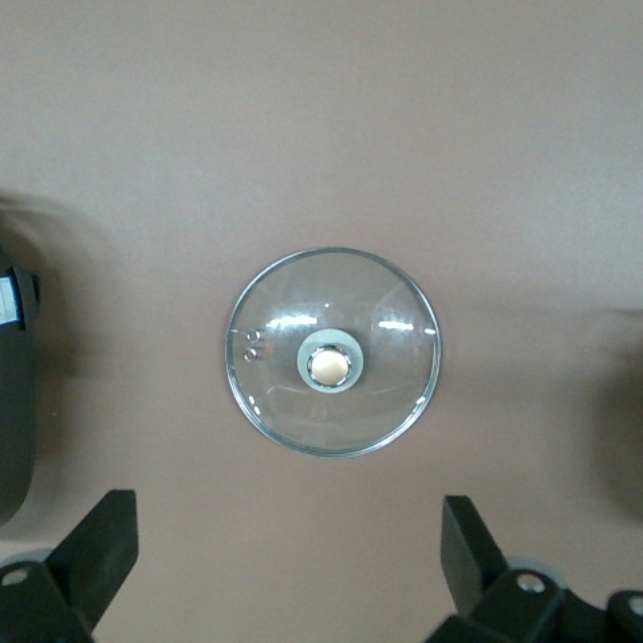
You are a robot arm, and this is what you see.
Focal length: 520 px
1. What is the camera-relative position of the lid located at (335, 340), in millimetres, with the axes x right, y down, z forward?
(13, 14, 545)
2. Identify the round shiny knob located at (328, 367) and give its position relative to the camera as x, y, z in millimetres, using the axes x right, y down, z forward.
(6, 41, 522)
